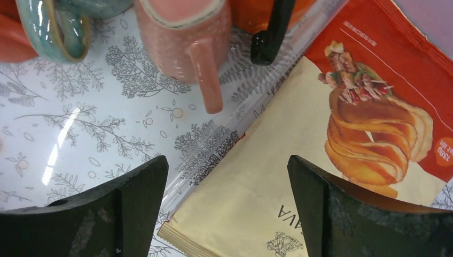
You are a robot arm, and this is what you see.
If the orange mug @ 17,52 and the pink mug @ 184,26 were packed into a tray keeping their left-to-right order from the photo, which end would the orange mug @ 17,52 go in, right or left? Left.
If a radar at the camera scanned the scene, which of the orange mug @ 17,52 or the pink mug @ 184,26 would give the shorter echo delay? The pink mug.
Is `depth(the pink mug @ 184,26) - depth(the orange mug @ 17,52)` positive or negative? Negative.
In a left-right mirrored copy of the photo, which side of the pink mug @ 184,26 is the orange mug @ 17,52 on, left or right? Right.
